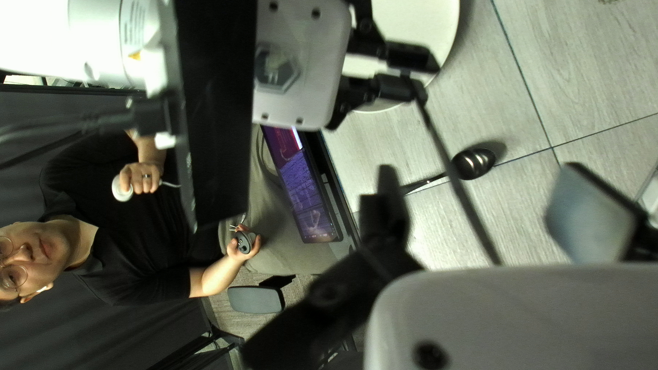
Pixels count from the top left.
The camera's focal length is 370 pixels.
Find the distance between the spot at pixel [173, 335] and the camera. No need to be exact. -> Seen from the camera, the spot at pixel [173, 335] lies at a depth of 2246 millimeters.
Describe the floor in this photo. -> pale grey, wood-look tiles
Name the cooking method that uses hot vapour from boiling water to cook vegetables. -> steaming
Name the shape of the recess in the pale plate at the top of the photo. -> hexagonal
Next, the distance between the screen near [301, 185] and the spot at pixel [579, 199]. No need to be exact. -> The vector from the screen near [301, 185] to the spot at pixel [579, 199] has a length of 588 millimeters.
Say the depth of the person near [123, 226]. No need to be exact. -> The camera is separated from the person near [123, 226] by 1039 millimeters.
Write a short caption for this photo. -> Sideways view of a person among robotics equipment
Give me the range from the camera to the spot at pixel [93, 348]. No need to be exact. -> The depth at the spot at pixel [93, 348] is 1918 millimeters.
